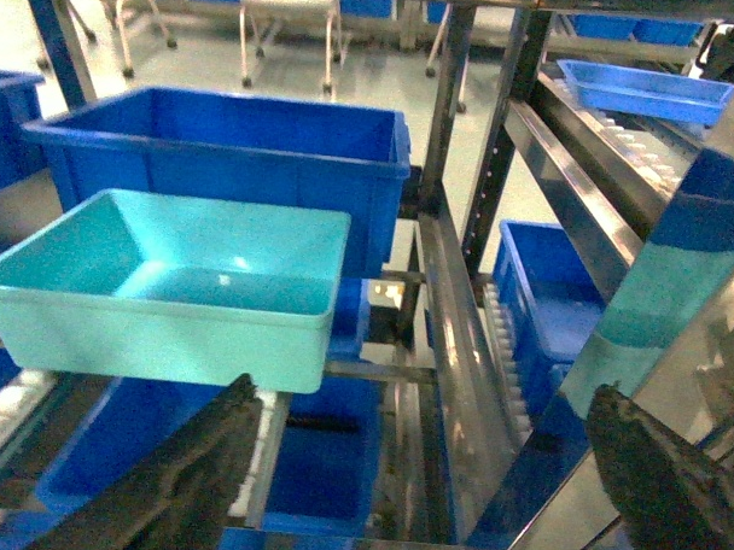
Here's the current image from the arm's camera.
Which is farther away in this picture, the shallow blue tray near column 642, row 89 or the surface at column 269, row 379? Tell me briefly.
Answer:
The shallow blue tray near column 642, row 89, by depth.
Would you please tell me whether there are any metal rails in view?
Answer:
Yes, there are metal rails in view.
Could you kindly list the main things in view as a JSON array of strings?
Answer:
["turquoise bin", "blue bins", "metal rails", "roller tracks", "dark upright posts", "chair or table legs", "floor", "dark gripper parts"]
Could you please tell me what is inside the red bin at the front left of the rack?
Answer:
The bin at the front left is turquoise rather than red, and it looks empty.
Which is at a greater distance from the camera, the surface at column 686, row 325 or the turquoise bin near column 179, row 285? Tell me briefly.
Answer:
My answer is the turquoise bin near column 179, row 285.
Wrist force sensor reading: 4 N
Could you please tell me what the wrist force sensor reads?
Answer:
The wrist force sensor reads 4 N.
